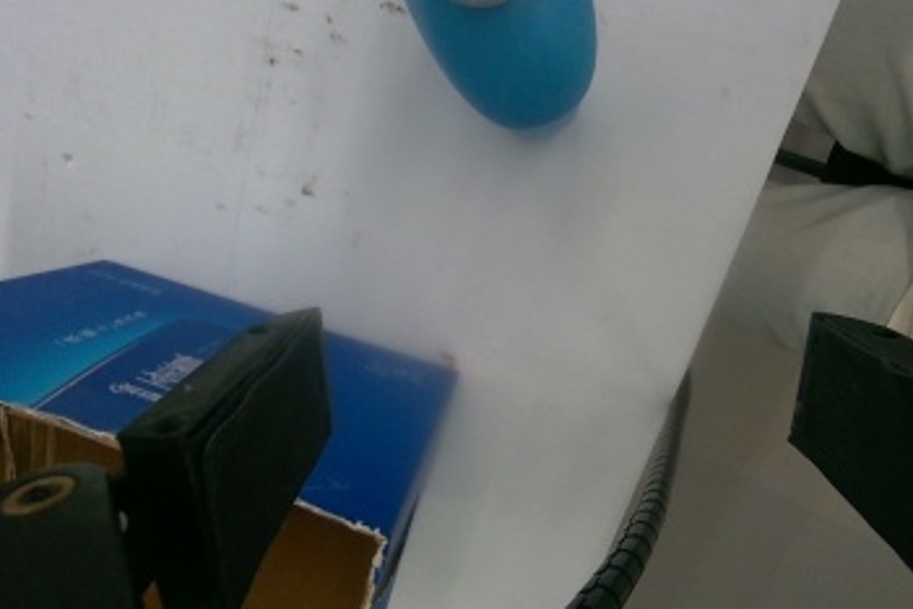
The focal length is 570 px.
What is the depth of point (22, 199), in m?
0.36
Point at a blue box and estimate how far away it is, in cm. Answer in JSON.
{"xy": [81, 339], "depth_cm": 26.8}
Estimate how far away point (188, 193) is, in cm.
35.1
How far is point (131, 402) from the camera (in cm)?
23.4
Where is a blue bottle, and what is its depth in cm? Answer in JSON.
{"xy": [511, 32], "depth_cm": 15.2}
